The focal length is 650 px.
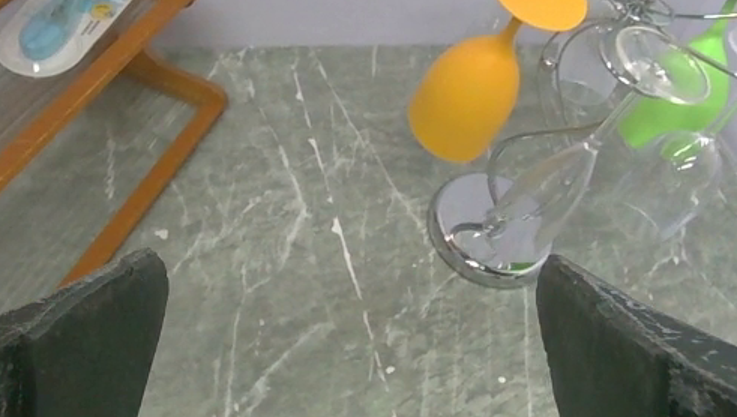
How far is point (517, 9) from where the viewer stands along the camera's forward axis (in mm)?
424

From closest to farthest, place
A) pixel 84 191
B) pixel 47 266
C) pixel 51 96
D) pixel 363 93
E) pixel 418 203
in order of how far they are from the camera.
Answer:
pixel 51 96, pixel 47 266, pixel 84 191, pixel 418 203, pixel 363 93

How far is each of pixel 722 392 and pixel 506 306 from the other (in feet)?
2.057

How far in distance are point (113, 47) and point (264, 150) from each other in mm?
216

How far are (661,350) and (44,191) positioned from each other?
65.8cm

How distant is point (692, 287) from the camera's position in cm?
75.6

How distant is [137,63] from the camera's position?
730 millimetres

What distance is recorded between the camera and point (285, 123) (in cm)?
76.2

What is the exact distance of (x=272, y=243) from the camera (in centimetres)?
66.4

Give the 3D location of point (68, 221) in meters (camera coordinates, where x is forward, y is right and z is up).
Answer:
(0.625, -0.288, -0.012)

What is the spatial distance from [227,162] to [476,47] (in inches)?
12.94

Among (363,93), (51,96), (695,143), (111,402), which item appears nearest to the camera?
(111,402)

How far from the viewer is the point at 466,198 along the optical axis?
0.750 metres

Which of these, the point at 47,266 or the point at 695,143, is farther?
the point at 47,266

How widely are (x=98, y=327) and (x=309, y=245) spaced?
56.1cm

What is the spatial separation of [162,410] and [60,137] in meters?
0.313

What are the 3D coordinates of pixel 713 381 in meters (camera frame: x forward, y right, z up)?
(0.075, 0.040, -0.020)

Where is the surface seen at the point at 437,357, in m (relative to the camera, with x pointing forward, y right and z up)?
(0.631, 0.067, -0.144)

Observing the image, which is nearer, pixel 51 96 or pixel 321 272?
pixel 51 96

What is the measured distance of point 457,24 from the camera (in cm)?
89.8

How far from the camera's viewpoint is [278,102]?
77.8cm

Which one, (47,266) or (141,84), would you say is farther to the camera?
(141,84)

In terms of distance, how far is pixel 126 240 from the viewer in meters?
0.628
